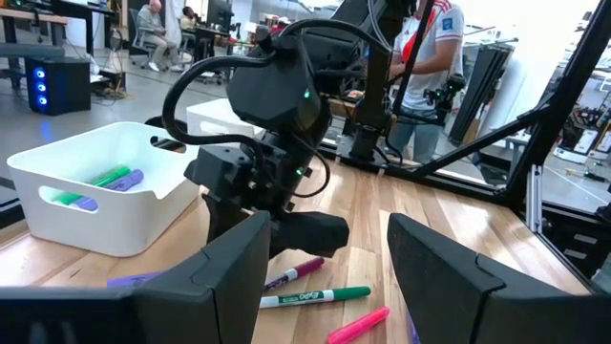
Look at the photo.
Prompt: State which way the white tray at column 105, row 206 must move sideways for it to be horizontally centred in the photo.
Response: right

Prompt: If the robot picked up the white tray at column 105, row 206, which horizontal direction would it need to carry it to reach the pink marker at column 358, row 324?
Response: right

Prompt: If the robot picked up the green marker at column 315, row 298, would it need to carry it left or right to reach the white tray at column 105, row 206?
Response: left

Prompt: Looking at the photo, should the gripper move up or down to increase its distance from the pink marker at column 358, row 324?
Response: up

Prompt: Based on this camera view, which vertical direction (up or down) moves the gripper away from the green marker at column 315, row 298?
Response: up

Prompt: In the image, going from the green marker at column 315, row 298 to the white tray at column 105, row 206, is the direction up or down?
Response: up

